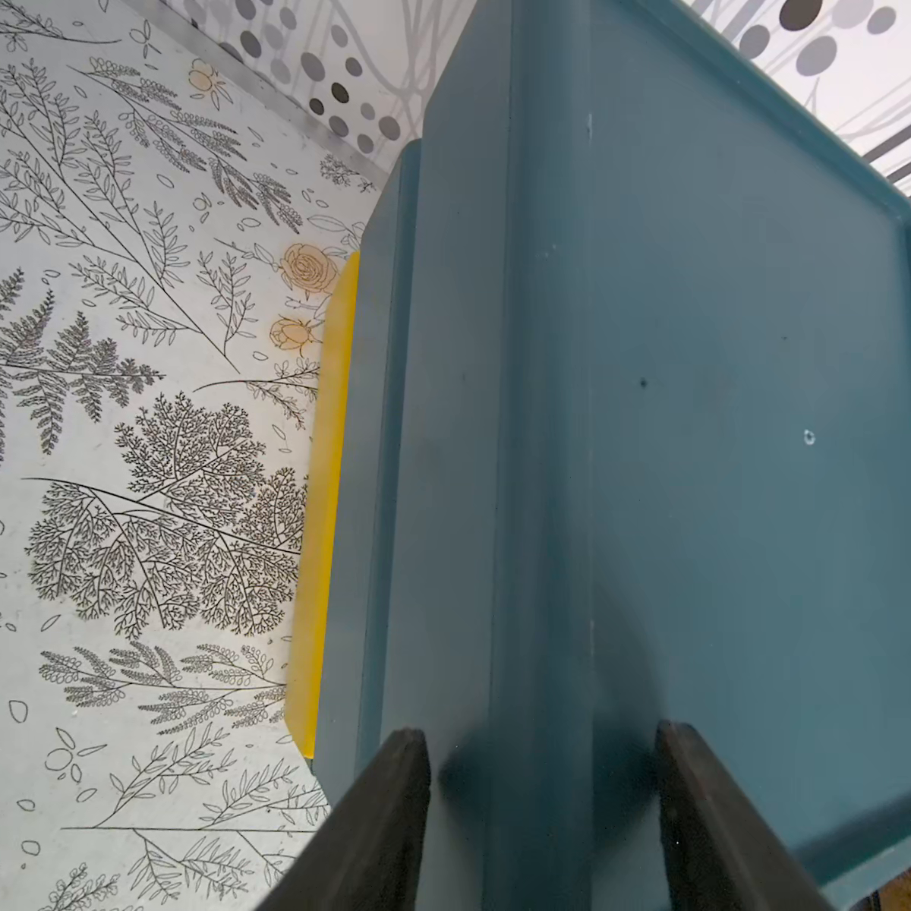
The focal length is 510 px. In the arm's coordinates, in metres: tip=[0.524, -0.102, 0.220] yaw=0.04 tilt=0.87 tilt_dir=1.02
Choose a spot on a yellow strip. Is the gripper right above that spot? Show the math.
Yellow strip: at (313, 590)
Spot straight below the gripper: (531, 746)
Error right in the picture ≈ -0.011 m
Error up in the picture ≈ 0.024 m
Picture right, in the arm's axes = (cos(yaw), sin(yaw)) = (cos(0.04), sin(0.04)) = (0.999, 0.040)
Picture up, in the arm's axes = (-sin(yaw), cos(yaw)) = (-0.040, 0.999)
Move = error right × picture right + error up × picture up = -0.011 × (0.999, 0.040) + 0.024 × (-0.040, 0.999) = (-0.012, 0.024) m
Goal = tip + move = (0.524, -0.102) + (-0.012, 0.024) = (0.512, -0.078) m
Distance to move = √((-0.012)² + 0.024²) = 0.027 m
Lined up (within 0.02 m)? 0.027 ≥ 0.02, so no
